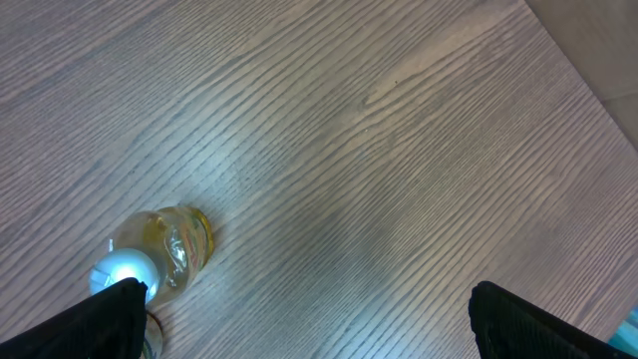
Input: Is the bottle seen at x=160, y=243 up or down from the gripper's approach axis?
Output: Down.
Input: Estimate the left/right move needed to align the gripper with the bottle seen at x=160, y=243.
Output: 3.6 in to the left.
